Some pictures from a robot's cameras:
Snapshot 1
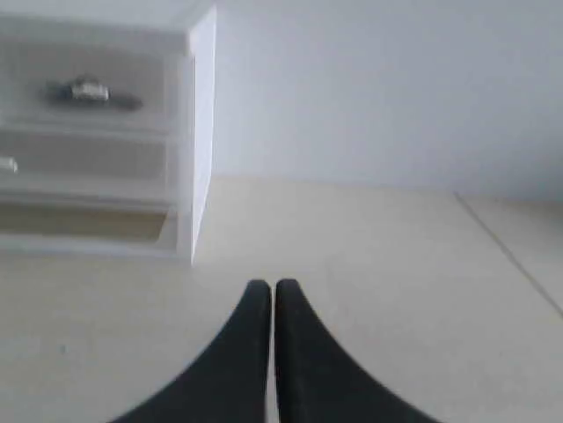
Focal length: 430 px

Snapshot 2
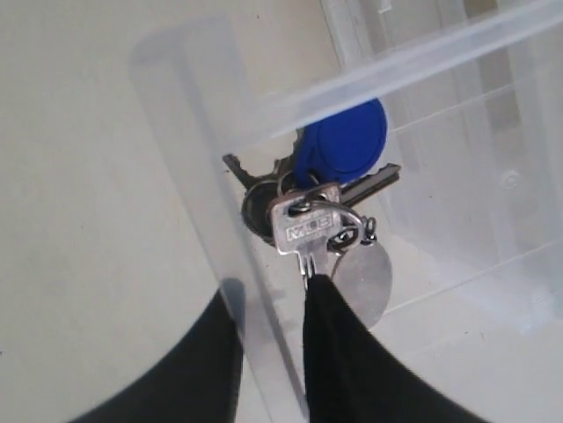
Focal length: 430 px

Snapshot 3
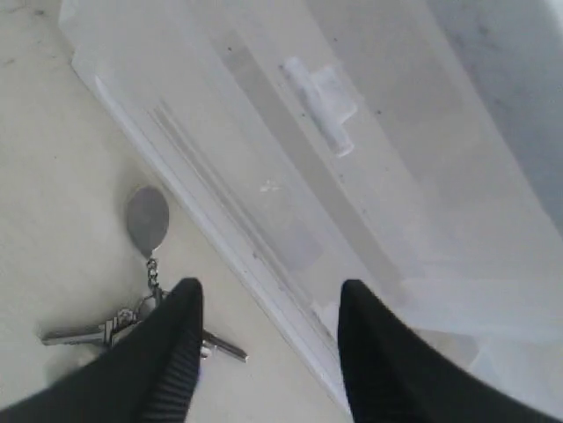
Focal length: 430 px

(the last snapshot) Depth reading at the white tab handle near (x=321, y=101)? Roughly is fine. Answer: Seen from the camera, the white tab handle near (x=321, y=101) lies at a depth of 5 inches.
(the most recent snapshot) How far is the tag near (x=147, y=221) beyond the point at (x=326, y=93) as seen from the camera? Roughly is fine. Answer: The tag near (x=147, y=221) sits deeper in the scene than the point at (x=326, y=93), by 6 inches.
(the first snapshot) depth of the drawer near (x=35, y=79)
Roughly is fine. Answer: The estimated depth of the drawer near (x=35, y=79) from the camera is 15 inches.
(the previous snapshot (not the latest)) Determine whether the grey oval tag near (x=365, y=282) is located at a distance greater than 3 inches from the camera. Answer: Yep.
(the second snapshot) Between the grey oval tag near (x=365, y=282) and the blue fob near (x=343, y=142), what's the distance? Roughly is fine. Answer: The Euclidean distance from the grey oval tag near (x=365, y=282) to the blue fob near (x=343, y=142) measures 2 inches.
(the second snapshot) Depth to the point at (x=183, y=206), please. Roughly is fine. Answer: Relative to the camera, the point at (x=183, y=206) sits at a depth of 11 inches.
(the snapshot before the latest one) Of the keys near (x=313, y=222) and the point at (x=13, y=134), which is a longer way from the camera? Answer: Between the point at (x=13, y=134) and the keys near (x=313, y=222), the one that lies farther from the camera is the point at (x=13, y=134).
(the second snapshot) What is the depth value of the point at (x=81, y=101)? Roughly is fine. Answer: The point at (x=81, y=101) sits 10 inches from the camera.
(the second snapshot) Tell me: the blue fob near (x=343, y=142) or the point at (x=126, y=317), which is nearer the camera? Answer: Weighing the blue fob near (x=343, y=142) against the point at (x=126, y=317) for camera distance, the nearer is the blue fob near (x=343, y=142).
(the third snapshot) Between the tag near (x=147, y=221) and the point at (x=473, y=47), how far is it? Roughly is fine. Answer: Going straight from the point at (x=473, y=47) to the tag near (x=147, y=221) covers 9 inches.
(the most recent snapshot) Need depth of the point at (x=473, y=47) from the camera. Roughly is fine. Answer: Measured from the camera, the point at (x=473, y=47) is 3 inches away.
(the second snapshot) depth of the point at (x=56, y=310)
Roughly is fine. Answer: Seen from the camera, the point at (x=56, y=310) lies at a depth of 11 inches.
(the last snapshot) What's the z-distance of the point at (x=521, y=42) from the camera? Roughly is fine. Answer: Measured from the camera, the point at (x=521, y=42) is 3 inches away.
